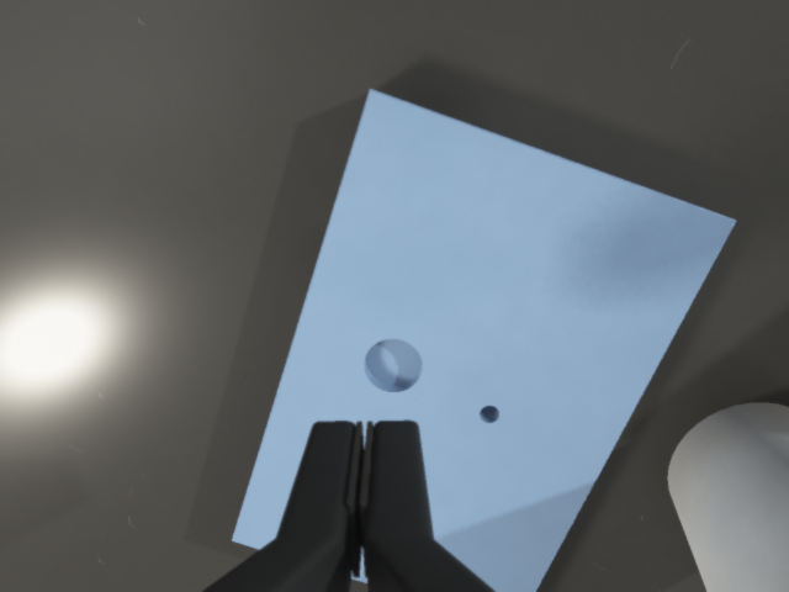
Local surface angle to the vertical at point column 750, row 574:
8 degrees
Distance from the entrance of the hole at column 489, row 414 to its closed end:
6 mm
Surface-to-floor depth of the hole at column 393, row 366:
5 mm
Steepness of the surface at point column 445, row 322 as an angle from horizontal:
0 degrees
